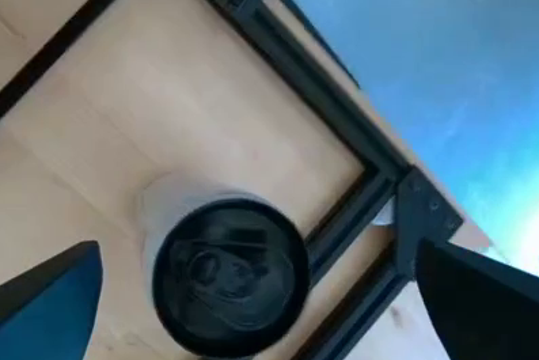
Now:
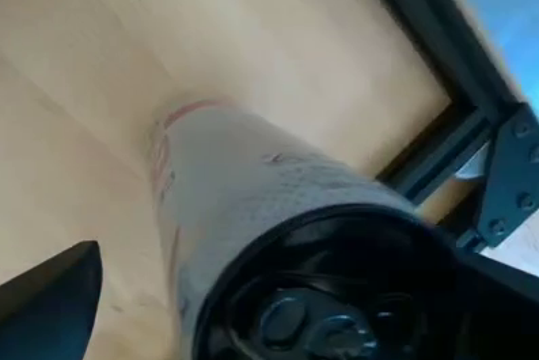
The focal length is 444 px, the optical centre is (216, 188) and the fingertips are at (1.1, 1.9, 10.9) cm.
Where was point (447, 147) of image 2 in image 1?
[361, 201]
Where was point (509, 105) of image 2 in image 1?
[403, 167]
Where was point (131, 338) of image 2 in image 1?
out of view
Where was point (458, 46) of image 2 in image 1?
[357, 125]
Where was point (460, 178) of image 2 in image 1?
[377, 225]
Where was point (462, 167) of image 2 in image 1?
[376, 216]
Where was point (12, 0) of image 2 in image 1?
[36, 109]
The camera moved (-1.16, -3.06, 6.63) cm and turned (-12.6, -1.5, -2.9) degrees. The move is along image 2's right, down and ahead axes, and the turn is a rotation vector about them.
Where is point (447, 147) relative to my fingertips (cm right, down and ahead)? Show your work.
Match in image 1: (361, 201)
Lens distortion: small
Corrected for the turn = (361, 201) rotated by (12.6, 1.5, 2.9) degrees = (378, 110)
Disparity in x = 378 − 447 = -69 px
Pixels from centre = 378 − 216 = 162 px
Depth = (focal length × move right − pixels from centre × move ahead) ÷ disparity = (444 × (-1.16) − 162 × 6.63) ÷ (-69) = (-515.04 − 1074.06) ÷ (-69) = -1589.1 ÷ (-69) = 23.0 cm
Right of the camera = (x − centre x) × depth ÷ focal length = (447 − 216) × 23.0 ÷ 444 = 12.0 cm
Down from the camera = (y − centre y) × depth ÷ focal length = (147 − 188) × 23.0 ÷ 444 = -2.1 cm
Offset = (right, down, depth) − fingertips = (12.0, -2.1, 23.0) − (1.1, 1.9, 10.9) = (10.9, -4.0, 12.1) cm
Is that point where the fingertips would close? no
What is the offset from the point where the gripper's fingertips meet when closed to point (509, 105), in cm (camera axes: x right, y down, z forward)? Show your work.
Match in image 1: (403, 167)
Lens distortion: small
Corrected for the turn = (403, 167) rotated by (12.6, 1.5, 2.9) degrees = (427, 76)
Disparity in x = 427 − 509 = -82 px
Pixels from centre = 427 − 216 = 211 px
Depth = (focal length × move right − pixels from centre × move ahead) ÷ disparity = (444 × (-1.16) − 211 × 6.63) ÷ (-82) = (-515.04 − 1398.93) ÷ (-82) = -1913.97 ÷ (-82) = 23.3 cm
Right of the camera ≈ 15.6 cm
Down from the camera ≈ -4.4 cm
Offset = (right, down, depth) − fingertips = (15.6, -4.4, 23.3) − (1.1, 1.9, 10.9) = (14.5, -6.3, 12.4) cm
Is that point where the fingertips would close? no
